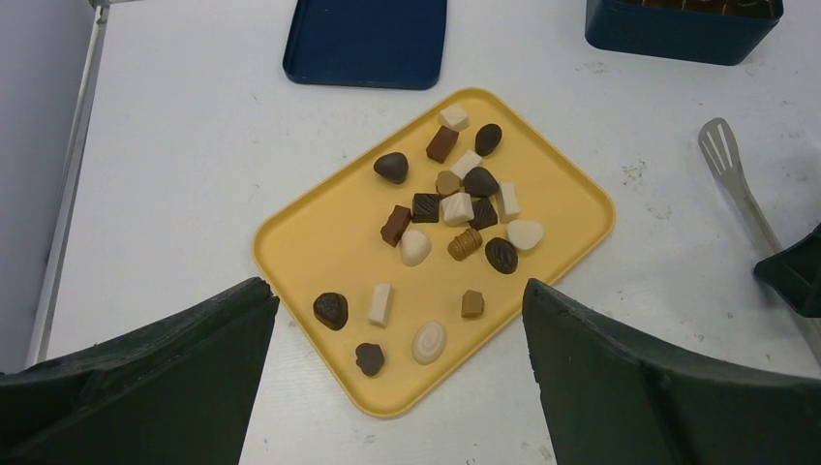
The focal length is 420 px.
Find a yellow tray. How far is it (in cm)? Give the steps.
Location: (323, 252)
Opposite edges: (307, 335), (562, 156)
Apparent size = sqrt((562 - 307)^2 + (335 - 156)^2) = 312 px
Physical size ≈ 30.8 cm
Distance = focal length * physical size / apparent size = 420 * 30.8 / 312 = 41.5 cm
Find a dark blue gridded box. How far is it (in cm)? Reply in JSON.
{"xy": [708, 38], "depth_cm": 45.6}
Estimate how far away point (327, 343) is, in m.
0.371
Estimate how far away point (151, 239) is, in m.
0.419
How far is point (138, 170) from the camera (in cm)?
45.0
